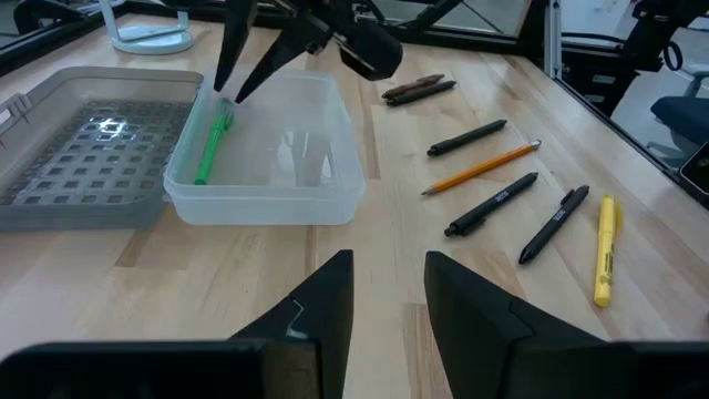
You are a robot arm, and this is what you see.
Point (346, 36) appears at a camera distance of 266 millimeters.
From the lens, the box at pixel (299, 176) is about 319 millimeters away.
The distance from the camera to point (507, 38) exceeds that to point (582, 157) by 301 millimeters.
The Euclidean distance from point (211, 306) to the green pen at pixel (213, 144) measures 161 millimeters.
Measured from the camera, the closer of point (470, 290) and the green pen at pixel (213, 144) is point (470, 290).
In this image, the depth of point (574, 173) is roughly 385 millimeters.
